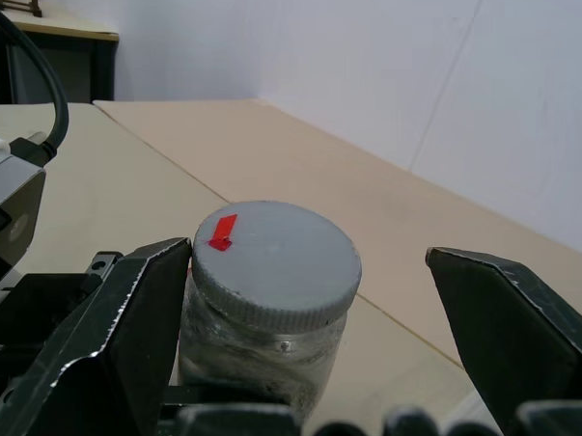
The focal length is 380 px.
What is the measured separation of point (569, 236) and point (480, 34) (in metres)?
0.33

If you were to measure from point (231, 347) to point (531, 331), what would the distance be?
6.6 centimetres

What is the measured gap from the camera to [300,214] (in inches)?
4.36

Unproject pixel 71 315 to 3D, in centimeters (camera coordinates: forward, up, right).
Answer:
(6.1, -1.6, -3.6)

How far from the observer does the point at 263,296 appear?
0.09 metres

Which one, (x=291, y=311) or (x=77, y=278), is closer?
(x=291, y=311)

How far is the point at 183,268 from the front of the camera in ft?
0.29

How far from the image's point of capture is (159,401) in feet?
0.24

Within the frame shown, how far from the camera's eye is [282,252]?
98 millimetres

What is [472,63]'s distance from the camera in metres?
0.58

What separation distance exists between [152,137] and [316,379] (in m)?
0.50

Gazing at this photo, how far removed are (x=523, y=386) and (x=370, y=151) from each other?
0.68 metres

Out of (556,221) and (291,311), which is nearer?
(291,311)

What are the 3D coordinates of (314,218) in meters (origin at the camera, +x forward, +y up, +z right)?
(0.112, 0.000, 0.007)

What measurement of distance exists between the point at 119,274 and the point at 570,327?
7.8cm

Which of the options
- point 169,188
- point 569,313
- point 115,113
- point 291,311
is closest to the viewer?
point 569,313

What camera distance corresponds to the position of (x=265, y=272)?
9.2 cm

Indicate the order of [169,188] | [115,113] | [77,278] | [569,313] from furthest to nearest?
[115,113]
[169,188]
[77,278]
[569,313]

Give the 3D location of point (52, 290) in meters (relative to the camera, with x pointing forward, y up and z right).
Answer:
(0.144, -0.028, -0.092)

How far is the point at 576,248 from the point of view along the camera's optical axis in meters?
0.55

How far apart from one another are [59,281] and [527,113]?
62.1cm

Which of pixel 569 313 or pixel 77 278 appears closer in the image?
pixel 569 313

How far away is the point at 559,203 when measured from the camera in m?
0.55
